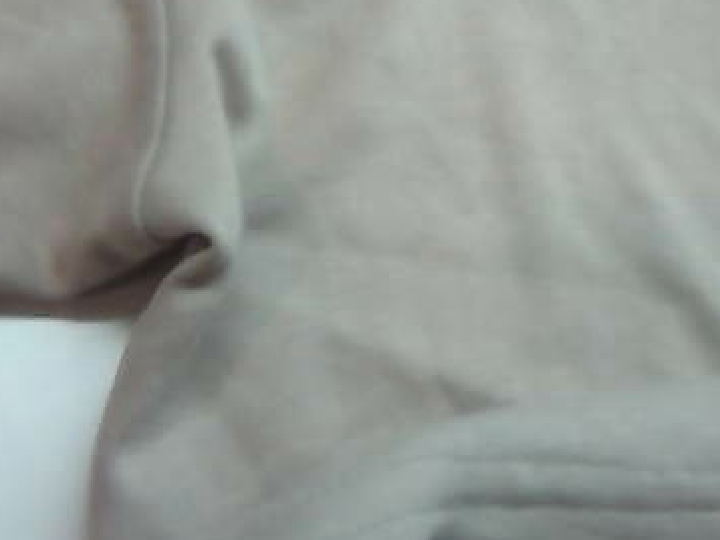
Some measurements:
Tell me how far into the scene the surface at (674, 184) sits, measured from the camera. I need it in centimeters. Its depth is about 23.4 cm.
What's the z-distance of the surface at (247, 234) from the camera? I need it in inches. Maybe 7.7 in.
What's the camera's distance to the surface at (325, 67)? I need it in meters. Estimated at 0.217 m.
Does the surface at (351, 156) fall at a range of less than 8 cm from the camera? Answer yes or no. no
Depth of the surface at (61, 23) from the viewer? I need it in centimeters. Its depth is about 20.0 cm.
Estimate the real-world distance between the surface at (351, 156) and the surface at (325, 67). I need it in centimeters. Approximately 2.4 cm.
